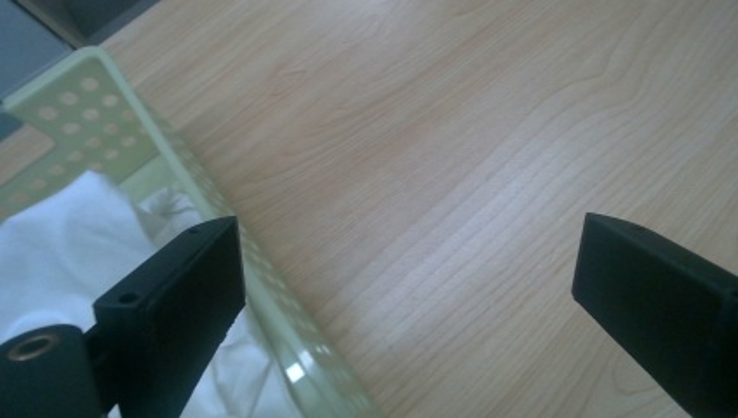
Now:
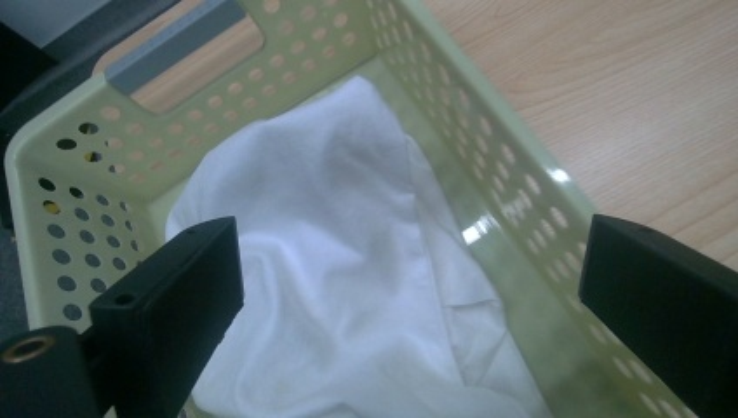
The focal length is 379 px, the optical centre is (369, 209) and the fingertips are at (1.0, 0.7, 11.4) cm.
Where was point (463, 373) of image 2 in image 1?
[230, 406]
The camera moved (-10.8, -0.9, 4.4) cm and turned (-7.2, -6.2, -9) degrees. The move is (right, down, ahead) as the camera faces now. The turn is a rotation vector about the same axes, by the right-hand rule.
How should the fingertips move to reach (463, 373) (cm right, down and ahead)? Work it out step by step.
Same point in image 1: (230, 406)
Lens distortion: small
Without the rotation = (230, 406) rotated by (7.2, 6.2, 9) degrees = (258, 325)
Disparity in x = 258 − 463 = -205 px
Pixels from centre = 258 − 369 = -111 px
Depth = (focal length × move right − pixels from centre × move ahead) ÷ disparity = (379 × (-10.8) − (-111) × 4.4) ÷ (-205) = (-4093.2 − (-488.4)) ÷ (-205) = -3604.8 ÷ (-205) = 17.6 cm
Right of the camera = (x − centre x) × depth ÷ focal length = (463 − 369) × 17.6 ÷ 379 = 4.4 cm
Down from the camera = (y − centre y) × depth ÷ focal length = (373 − 209) × 17.6 ÷ 379 = 7.6 cm
From the fingertips = (right, down, depth) − fingertips = (4.4, 7.6, 17.6) − (1.0, 0.7, 11.4) = (3.4, 6.9, 6.2) cm
Between the fingers? no
